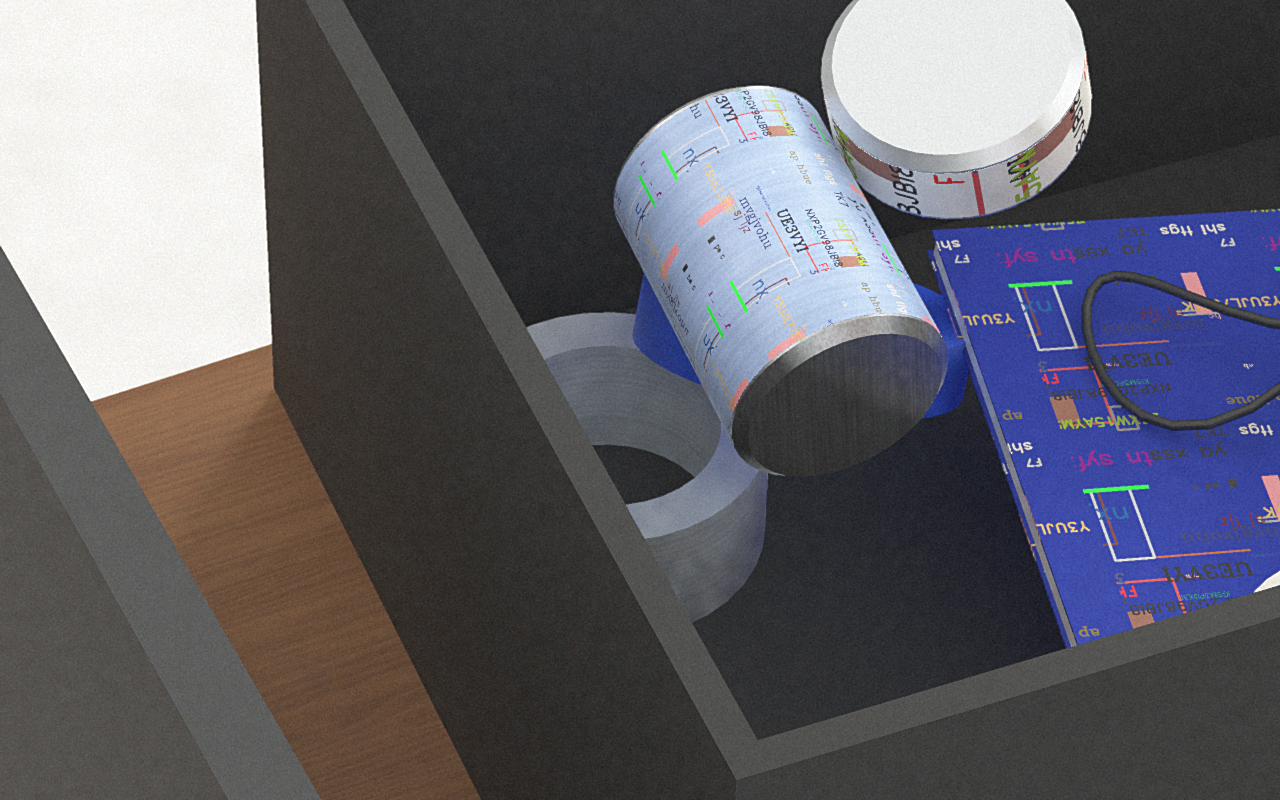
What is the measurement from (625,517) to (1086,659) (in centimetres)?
13.7

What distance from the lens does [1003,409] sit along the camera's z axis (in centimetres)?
160.7

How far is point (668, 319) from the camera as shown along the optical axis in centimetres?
157.3

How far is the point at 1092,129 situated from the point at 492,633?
37.9 cm

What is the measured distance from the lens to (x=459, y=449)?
4.948ft

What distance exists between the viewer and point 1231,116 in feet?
5.966

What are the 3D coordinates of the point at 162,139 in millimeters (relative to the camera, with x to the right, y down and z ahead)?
(-305, -167, 3139)

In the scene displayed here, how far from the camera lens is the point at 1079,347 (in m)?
1.632

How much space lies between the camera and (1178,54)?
5.853ft

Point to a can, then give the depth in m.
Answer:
(779, 282), 1.526 m

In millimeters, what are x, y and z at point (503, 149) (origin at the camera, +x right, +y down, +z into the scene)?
(-47, -86, 1683)

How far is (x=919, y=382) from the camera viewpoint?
5.071 ft

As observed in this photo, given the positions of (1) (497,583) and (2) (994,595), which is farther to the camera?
(2) (994,595)

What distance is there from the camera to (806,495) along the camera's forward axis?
169.7cm

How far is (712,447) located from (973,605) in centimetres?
10.4

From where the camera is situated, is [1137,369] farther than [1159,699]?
Yes

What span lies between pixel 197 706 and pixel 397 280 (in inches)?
14.02

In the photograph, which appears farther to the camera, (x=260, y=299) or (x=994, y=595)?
(x=260, y=299)
